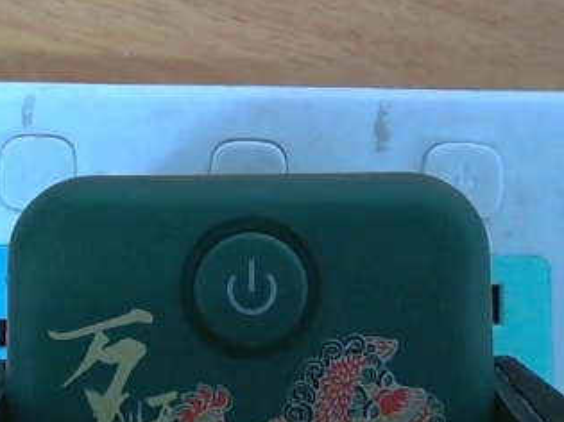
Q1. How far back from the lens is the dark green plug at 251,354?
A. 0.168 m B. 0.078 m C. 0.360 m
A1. B

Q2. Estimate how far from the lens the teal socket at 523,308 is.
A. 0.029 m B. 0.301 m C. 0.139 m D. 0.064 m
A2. C

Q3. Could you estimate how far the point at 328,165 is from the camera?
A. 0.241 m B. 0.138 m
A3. B

